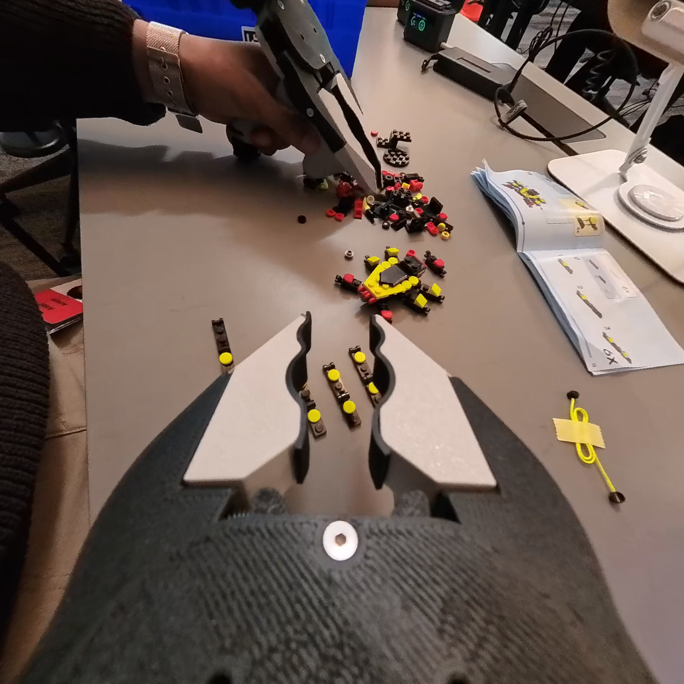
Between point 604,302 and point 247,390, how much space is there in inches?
12.88

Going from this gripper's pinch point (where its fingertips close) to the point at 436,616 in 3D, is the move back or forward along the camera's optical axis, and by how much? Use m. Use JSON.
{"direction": "back", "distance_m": 0.111}

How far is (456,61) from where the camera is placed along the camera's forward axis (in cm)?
45.9

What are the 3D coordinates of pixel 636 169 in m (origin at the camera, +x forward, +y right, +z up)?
(0.386, 0.395, 0.232)

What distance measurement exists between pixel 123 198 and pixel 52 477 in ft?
0.758

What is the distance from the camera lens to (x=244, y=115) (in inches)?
9.96

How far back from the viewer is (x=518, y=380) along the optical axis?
219 mm

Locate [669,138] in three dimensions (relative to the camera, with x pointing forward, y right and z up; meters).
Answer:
(1.335, 1.526, 0.946)

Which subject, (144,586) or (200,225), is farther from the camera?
(200,225)

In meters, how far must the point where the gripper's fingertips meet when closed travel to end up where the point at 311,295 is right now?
0.089

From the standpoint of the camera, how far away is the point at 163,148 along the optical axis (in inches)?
11.87

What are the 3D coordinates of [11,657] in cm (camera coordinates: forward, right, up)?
(14.9, -17.1, -16.4)

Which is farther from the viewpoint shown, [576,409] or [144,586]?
[576,409]

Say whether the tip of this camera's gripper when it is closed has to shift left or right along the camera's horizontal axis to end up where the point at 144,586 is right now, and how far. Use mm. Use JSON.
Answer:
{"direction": "left", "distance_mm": 30}

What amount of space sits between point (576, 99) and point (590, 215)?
0.375 meters

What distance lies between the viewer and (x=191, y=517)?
5.7cm

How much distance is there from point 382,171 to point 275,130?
0.399ft

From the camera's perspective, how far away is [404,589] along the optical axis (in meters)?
0.044

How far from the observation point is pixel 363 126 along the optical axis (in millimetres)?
275

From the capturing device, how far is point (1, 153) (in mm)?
1213

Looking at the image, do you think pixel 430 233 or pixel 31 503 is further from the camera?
pixel 430 233

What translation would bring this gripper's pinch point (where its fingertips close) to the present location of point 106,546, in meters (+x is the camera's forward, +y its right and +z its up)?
(-0.100, -0.043, -0.052)

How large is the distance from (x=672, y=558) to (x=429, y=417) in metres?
0.224

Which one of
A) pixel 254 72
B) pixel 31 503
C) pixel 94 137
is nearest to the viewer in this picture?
pixel 31 503

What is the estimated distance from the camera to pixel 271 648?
39 mm

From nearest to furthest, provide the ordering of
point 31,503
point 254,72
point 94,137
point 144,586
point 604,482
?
point 144,586
point 31,503
point 604,482
point 254,72
point 94,137

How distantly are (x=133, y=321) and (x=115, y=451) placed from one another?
0.089 metres
